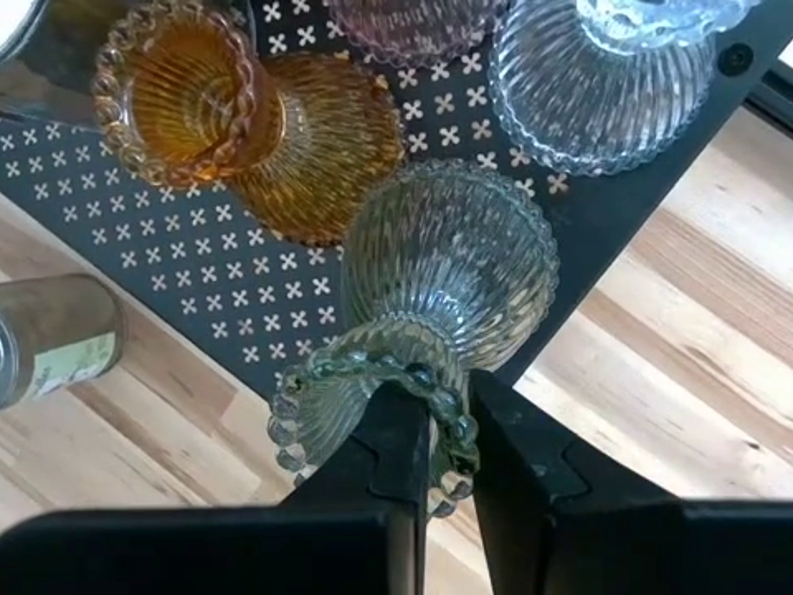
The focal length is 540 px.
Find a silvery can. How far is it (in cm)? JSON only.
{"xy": [12, 339], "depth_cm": 29.1}
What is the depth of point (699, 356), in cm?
30.4
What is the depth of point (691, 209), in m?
0.29
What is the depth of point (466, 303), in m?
0.12
